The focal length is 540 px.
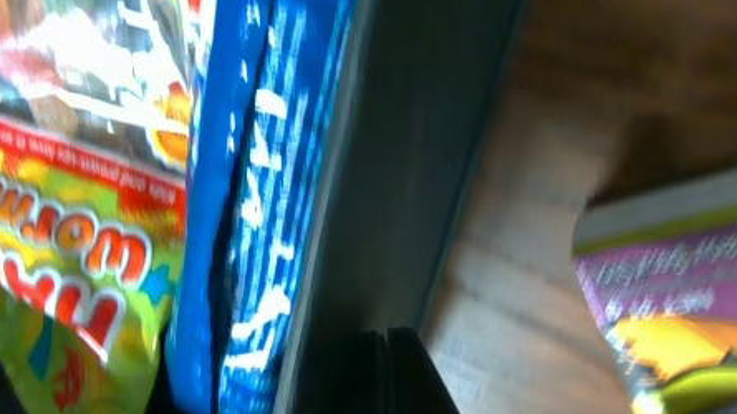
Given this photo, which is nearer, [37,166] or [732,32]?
[732,32]

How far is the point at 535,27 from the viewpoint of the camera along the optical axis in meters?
0.11

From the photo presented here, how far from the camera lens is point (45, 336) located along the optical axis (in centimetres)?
16.7

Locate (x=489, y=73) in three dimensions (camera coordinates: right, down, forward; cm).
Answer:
(2.7, -3.0, 11.9)

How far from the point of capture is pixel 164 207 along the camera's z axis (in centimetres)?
14.5

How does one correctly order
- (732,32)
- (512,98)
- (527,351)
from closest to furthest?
(732,32) → (512,98) → (527,351)

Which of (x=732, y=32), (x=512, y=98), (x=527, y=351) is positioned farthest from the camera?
(x=527, y=351)

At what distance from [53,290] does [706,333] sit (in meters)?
0.17

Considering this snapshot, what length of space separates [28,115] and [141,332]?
0.226 ft

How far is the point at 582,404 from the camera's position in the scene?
0.15 meters

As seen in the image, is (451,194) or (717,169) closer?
(717,169)

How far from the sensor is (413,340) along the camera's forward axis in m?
0.09

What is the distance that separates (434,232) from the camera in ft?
0.43

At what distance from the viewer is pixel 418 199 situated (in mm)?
113

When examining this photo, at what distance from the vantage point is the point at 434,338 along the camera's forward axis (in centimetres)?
15.7

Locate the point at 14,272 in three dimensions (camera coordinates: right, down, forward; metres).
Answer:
(-0.106, 0.019, 0.163)

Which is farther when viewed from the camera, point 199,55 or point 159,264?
point 159,264

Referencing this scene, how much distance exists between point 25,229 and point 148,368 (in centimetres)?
5.6

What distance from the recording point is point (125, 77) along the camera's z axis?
0.13 metres

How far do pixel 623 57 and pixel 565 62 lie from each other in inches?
0.46

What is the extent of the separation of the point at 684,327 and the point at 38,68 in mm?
164

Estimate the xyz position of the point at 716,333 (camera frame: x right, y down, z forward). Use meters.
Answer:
(0.064, 0.023, 0.099)

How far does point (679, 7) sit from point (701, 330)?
62mm
